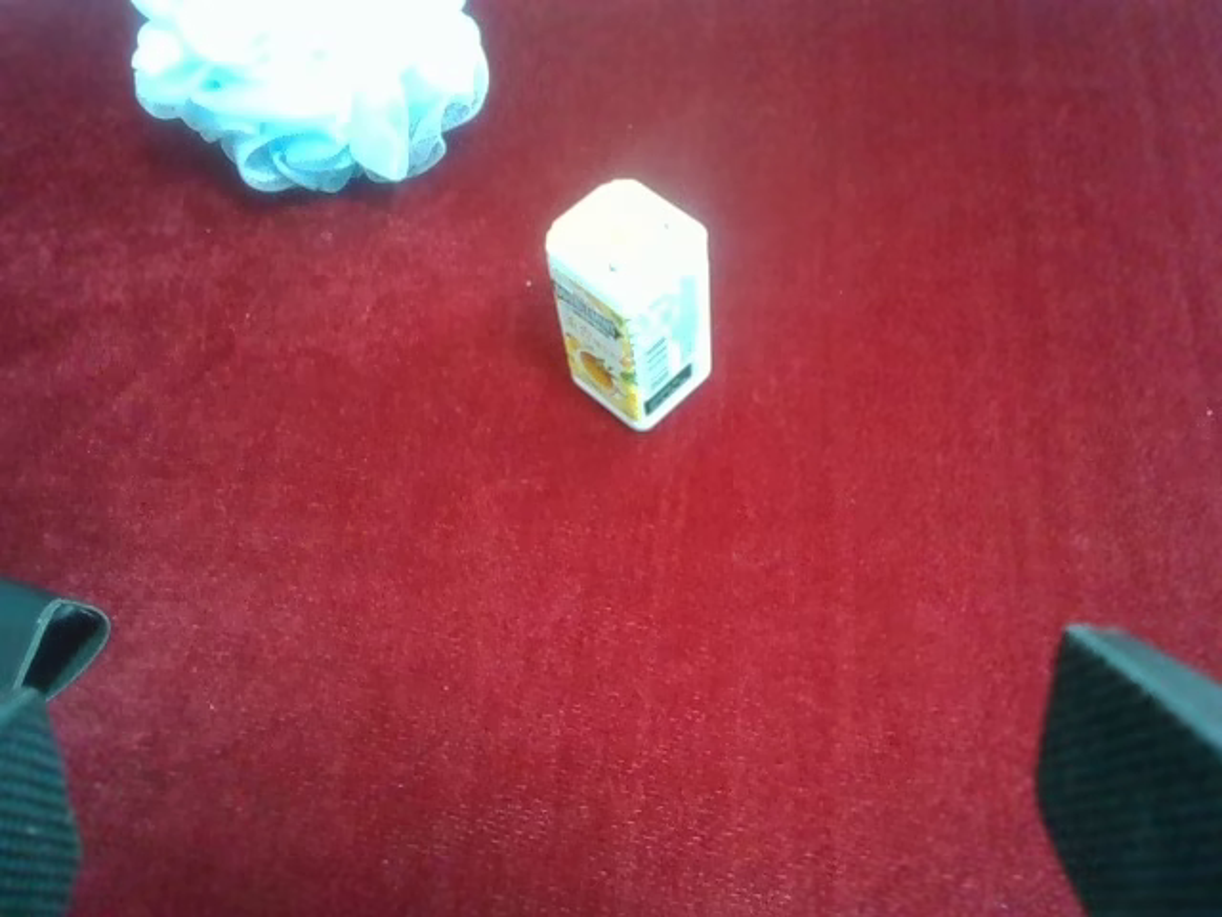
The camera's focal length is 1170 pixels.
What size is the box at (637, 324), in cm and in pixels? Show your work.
True size ≈ 8.9 cm
Edges: (617, 180), (652, 426)
Size in the image = √((652 - 617)² + (426 - 180)²) = 248 px
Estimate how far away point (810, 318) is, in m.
0.456
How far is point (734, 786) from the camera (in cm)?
36.2
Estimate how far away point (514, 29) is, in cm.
56.1
